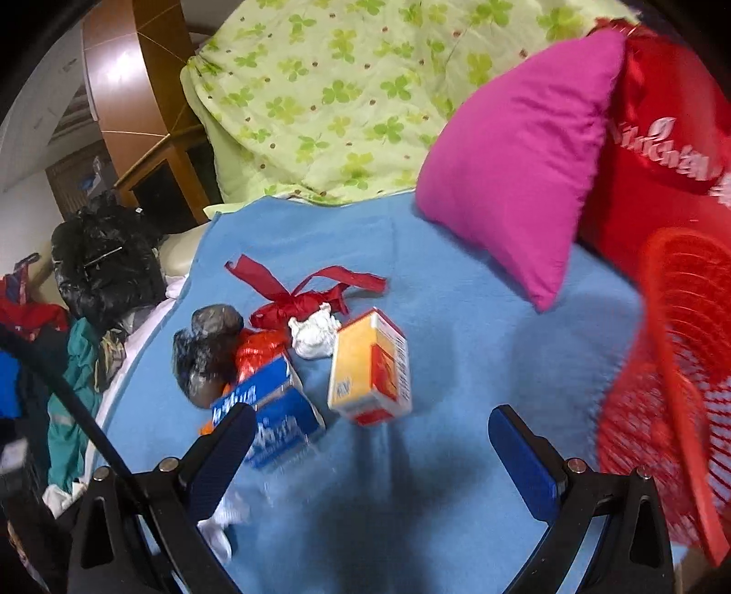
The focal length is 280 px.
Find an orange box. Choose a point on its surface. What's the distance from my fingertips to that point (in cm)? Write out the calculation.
Where the fingertips would meet: pixel (372, 399), depth ≈ 12.9 cm
Orange box: pixel (370, 366), depth ≈ 19.8 cm
Ahead = object depth - fingertip depth = 19.8 - 12.9 = 6.9 cm
Right of the fingertips ≈ -0.1 cm
Down from the fingertips ≈ -0.5 cm
Distance = √(ahead² + right² + down²) = √(6.9² + (-0.1)² + (-0.5)²) = 6.9 cm
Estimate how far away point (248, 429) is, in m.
0.099
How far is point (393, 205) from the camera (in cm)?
57.0
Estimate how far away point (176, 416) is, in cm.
28.9
